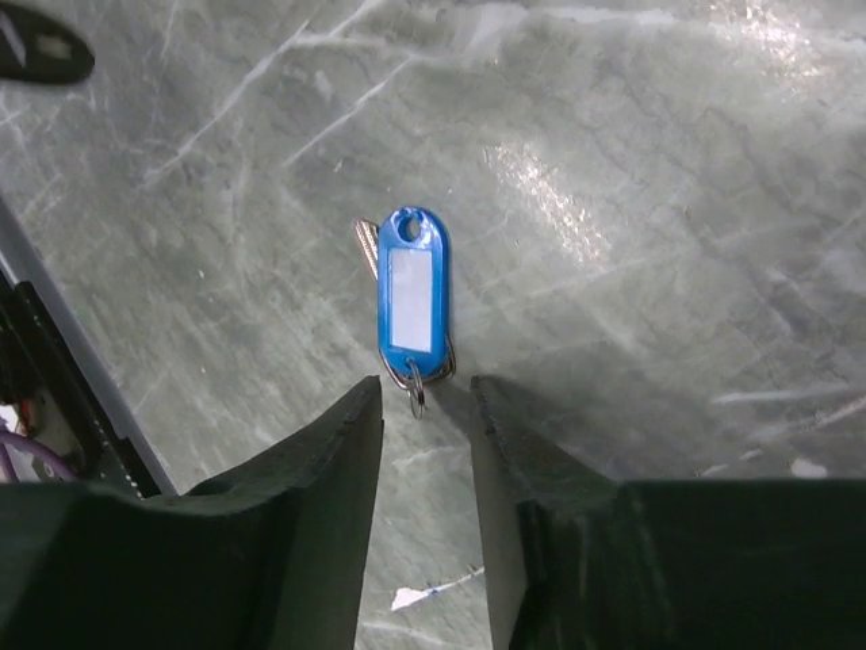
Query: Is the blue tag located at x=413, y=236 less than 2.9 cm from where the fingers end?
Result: No
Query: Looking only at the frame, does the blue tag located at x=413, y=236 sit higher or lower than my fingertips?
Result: Higher
